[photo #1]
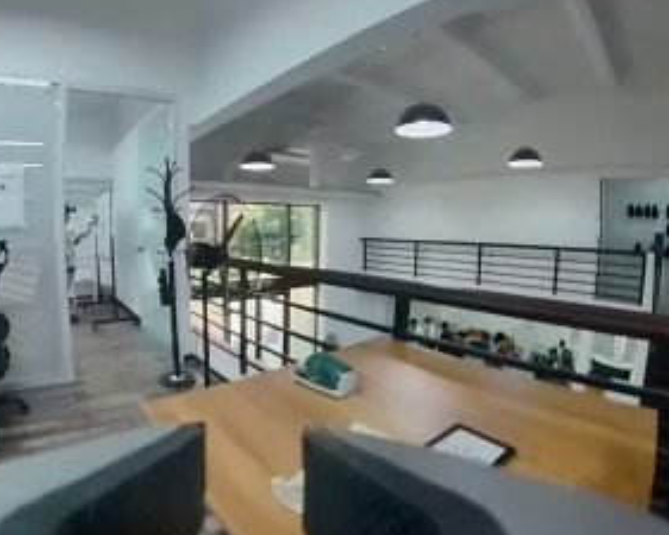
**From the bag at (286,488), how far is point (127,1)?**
3.39 metres.

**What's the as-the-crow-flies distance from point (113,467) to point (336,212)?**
8.09 metres.

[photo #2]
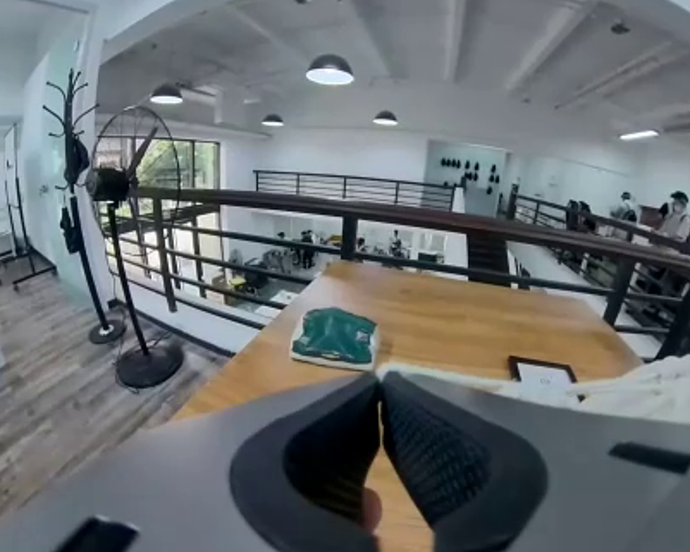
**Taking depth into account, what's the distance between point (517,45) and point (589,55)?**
1.22 metres.

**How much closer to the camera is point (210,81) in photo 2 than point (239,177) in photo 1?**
2.00 metres.

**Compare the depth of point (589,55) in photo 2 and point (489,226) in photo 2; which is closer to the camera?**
Point (489,226) in photo 2.

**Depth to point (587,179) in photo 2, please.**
4.44 metres.

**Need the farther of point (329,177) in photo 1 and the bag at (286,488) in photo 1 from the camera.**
Point (329,177) in photo 1.

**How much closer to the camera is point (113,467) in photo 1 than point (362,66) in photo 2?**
4.26 metres.

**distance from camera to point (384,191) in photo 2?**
6.37 metres.

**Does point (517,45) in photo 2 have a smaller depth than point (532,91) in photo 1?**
Yes.

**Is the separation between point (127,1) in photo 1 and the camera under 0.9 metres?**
No.

